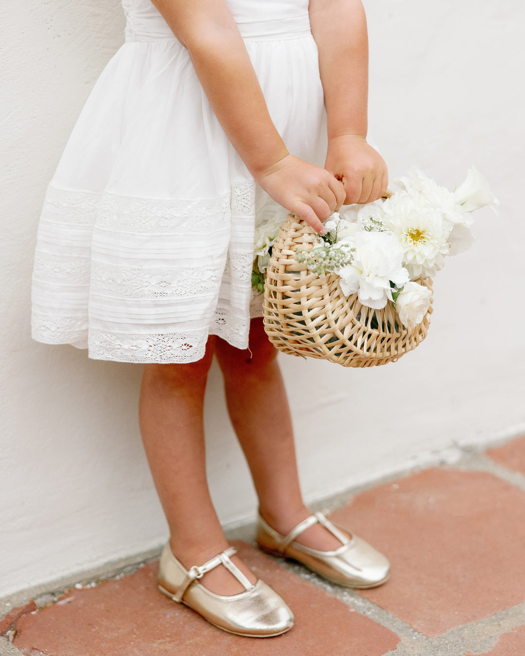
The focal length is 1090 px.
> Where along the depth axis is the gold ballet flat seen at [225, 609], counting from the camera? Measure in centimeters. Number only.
129.5
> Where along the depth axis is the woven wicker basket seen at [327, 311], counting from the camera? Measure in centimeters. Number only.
115.5
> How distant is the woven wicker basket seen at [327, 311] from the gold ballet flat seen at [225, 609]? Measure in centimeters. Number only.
39.5
